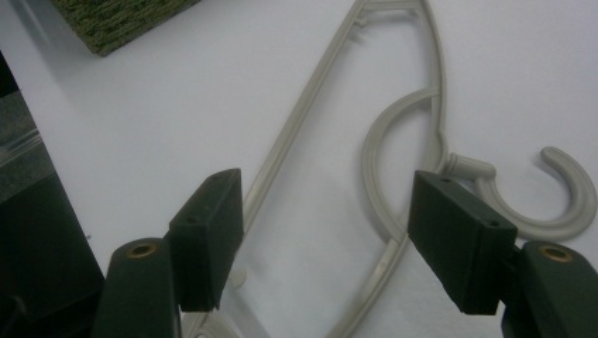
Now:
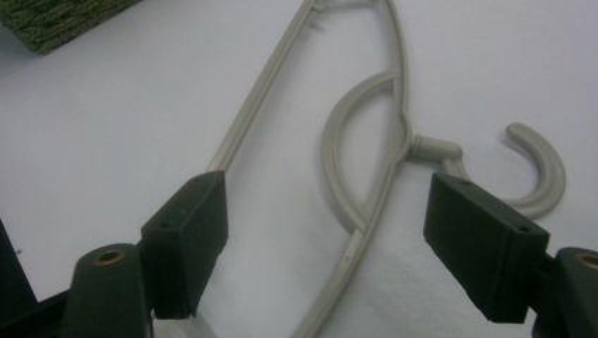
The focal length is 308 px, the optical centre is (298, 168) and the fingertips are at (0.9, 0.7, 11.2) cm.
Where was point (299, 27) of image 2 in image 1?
[342, 41]
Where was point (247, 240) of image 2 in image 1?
[290, 243]
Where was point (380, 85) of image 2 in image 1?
[418, 102]
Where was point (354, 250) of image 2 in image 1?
[389, 257]
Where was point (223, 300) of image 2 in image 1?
[268, 296]
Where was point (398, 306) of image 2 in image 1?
[428, 312]
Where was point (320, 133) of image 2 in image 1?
[360, 145]
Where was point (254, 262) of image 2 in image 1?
[296, 263]
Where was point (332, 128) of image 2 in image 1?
[371, 142]
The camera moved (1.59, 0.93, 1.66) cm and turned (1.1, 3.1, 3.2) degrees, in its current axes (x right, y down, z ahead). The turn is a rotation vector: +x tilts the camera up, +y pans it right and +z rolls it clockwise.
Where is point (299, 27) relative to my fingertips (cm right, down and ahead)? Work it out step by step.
Match in image 1: (342, 41)
Lens distortion: small
Corrected for the turn = (342, 41) rotated by (-1.1, -3.1, -3.2) degrees = (318, 47)
Parallax in y = 47 − 27 = 20 px
Pixels from centre = 47 − 168 = -121 px
Depth = (focal length × move down − pixels from centre × move ahead) ÷ parallax = (308 × 0.93 − (-121) × 1.66) ÷ 20 = (286.44 − (-200.86)) ÷ 20 = 487.3 ÷ 20 = 24.4 cm
Right of the camera = (x − centre x) × depth ÷ focal length = (299 − 298) × 24.4 ÷ 308 = 0.1 cm
Down from the camera = (y − centre y) × depth ÷ focal length = (27 − 168) × 24.4 ÷ 308 = -11.2 cm
Offset = (right, down, depth) − fingertips = (0.1, -11.2, 24.4) − (0.9, 0.7, 11.2) = (-0.8, -11.9, 13.2) cm
If I closed now, would that point be between the fingertips? no
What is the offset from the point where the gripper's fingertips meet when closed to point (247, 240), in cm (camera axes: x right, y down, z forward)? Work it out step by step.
Match in image 1: (290, 243)
Lens distortion: small
Corrected for the turn = (290, 243) rotated by (-1.1, -3.1, -3.2) degrees = (278, 250)
Parallax in x = 278 − 247 = 31 px
Pixels from centre = 278 − 298 = -20 px
Depth = (focal length × move right − pixels from centre × move ahead) ÷ parallax = (308 × 1.59 − (-20) × 1.66) ÷ 31 = (489.72 − (-33.2)) ÷ 31 = 522.92 ÷ 31 = 16.9 cm
Right of the camera = (x − centre x) × depth ÷ focal length = (247 − 298) × 16.9 ÷ 308 = -2.8 cm
Down from the camera = (y − centre y) × depth ÷ focal length = (240 − 168) × 16.9 ÷ 308 = 4.0 cm
Offset = (right, down, depth) − fingertips = (-2.8, 4.0, 16.9) − (0.9, 0.7, 11.2) = (-3.7, 3.3, 5.7) cm
If I closed now, would that point be between the fingertips? no
